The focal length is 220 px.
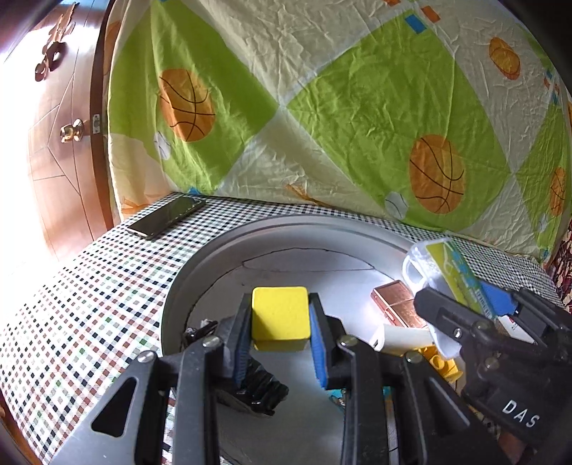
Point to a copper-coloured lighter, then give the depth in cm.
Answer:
[397, 304], 19.3 cm

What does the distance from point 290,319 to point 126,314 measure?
0.604 ft

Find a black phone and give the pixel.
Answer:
(168, 216)

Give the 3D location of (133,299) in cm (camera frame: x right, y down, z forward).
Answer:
(-16.1, 6.0, 19.5)

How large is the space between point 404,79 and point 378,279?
0.340 meters

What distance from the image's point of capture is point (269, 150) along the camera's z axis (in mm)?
384

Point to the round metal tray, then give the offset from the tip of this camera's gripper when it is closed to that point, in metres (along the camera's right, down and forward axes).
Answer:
[286, 228], offset (0.008, -0.053, 0.125)

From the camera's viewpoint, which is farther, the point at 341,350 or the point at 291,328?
the point at 291,328

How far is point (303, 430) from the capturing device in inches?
4.25

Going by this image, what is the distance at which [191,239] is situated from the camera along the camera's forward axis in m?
0.309

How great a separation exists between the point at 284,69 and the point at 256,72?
2.04 inches

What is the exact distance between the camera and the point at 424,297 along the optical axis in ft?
0.332

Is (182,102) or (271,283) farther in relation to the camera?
(182,102)

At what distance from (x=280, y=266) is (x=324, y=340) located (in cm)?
17.6

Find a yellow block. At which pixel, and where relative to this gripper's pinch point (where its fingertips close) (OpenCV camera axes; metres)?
(280, 317), offset (0.000, 0.000, -0.028)

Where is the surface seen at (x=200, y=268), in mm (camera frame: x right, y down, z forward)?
(-71, 21, 185)

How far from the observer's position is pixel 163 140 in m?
0.379

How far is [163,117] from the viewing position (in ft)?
1.135

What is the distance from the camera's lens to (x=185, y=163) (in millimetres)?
399

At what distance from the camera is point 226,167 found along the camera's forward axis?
0.398 m

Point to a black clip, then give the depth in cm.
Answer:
(250, 383), 10.5 cm

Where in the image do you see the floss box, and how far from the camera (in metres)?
[450,268], 0.105 metres

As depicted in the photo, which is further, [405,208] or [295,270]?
[405,208]
